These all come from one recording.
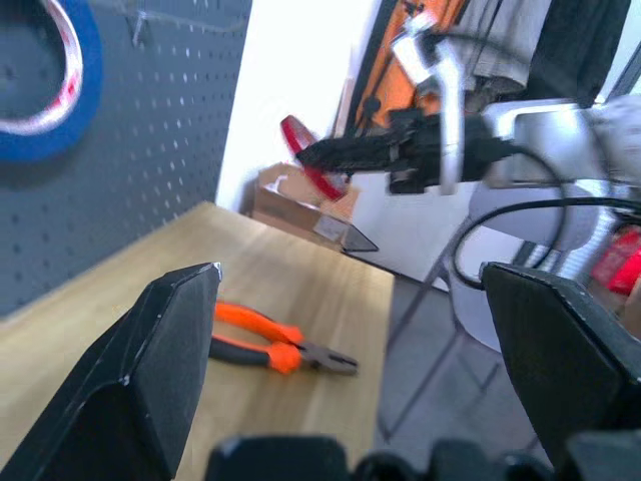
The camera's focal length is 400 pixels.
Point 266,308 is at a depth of 41 centimetres.
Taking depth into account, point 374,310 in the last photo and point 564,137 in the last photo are 26 centimetres apart.
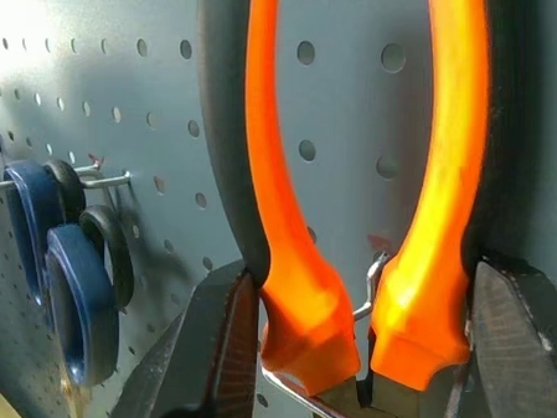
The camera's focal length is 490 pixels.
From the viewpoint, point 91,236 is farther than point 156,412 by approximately 15 centimetres.
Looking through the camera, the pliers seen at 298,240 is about 9 centimetres away.
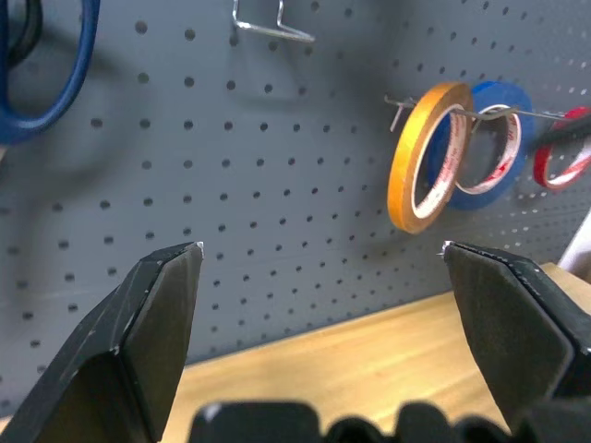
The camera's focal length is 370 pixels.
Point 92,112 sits 20 centimetres from the camera.
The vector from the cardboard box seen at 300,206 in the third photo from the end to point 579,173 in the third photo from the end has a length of 81 centimetres.
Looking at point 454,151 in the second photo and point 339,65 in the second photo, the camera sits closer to point 454,151 in the second photo.
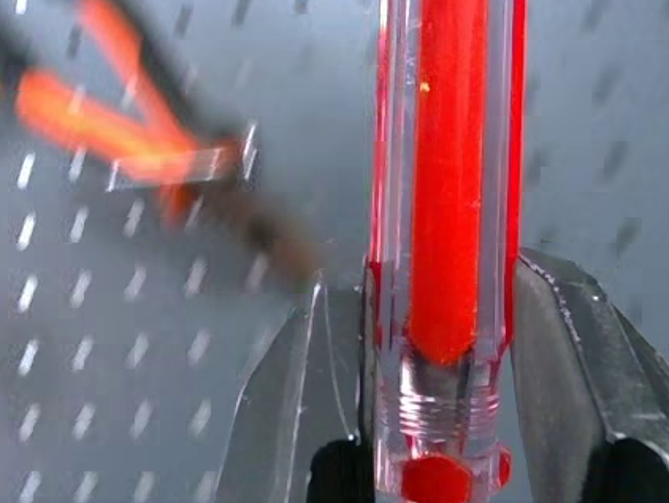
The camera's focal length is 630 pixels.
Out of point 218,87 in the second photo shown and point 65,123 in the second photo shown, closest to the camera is point 218,87 in the second photo shown.
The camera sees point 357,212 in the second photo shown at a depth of 12 centimetres.
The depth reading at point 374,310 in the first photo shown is 46 centimetres.
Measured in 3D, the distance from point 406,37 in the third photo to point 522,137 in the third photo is 18 centimetres.
